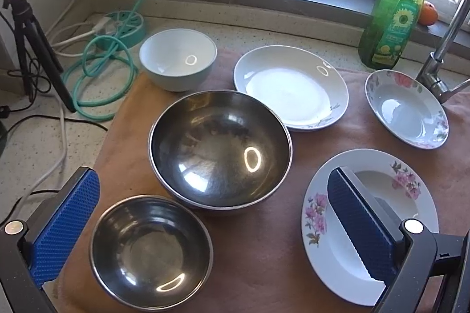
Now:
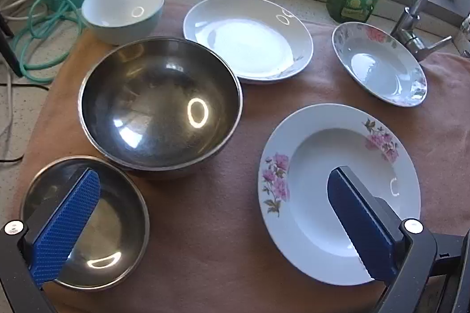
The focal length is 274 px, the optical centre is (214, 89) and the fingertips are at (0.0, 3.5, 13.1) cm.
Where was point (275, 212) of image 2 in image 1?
[315, 243]
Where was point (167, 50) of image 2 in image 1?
[226, 103]
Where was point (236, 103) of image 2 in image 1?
[287, 152]
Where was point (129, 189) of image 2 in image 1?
[196, 225]
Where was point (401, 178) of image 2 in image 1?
[422, 213]
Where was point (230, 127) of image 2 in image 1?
[281, 173]
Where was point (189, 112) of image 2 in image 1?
[245, 158]
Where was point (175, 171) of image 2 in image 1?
[233, 210]
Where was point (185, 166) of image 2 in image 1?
[243, 207]
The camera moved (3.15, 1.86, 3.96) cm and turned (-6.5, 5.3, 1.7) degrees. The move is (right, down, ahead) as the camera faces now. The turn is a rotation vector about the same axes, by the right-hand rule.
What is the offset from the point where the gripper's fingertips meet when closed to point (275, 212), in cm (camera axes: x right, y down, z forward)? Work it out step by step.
In image 1: (315, 243)
Lens distortion: too large to triangulate
Depth by eye ≈ 22.2 cm
Right of the camera ≈ 5.4 cm
Down from the camera ≈ 10.9 cm
Offset = (right, down, depth) − fingertips = (5.4, 10.9, 22.2) − (0.0, 3.5, 13.1) = (5.4, 7.4, 9.1) cm
Would closing now pinch that exact spot? no
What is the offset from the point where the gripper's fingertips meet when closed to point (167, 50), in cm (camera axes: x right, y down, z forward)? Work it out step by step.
In image 1: (226, 103)
Lens distortion: small
With the camera's turn undone = (226, 103) rotated by (6.5, -5.3, -1.7) degrees = (201, 72)
Disparity in x = 201 − 167 = 34 px
Pixels from centre = 201 − 214 = -13 px
Depth = (focal length × move right − pixels from centre × move ahead) / disparity = (274 × 3.15 − (-13) × 3.96) / 34 = (863.1 − (-51.48)) / 34 = 914.58 / 34 = 26.9 cm
Right of the camera = (x − centre x) × depth / focal length = (167 − 214) × 26.9 / 274 = -4.6 cm
Down from the camera = (y − centre y) × depth / focal length = (50 − 89) × 26.9 / 274 = -3.8 cm
Offset = (right, down, depth) − fingertips = (-4.6, -3.8, 26.9) − (0.0, 3.5, 13.1) = (-4.6, -7.3, 13.8) cm
Would closing now pinch that exact spot? no
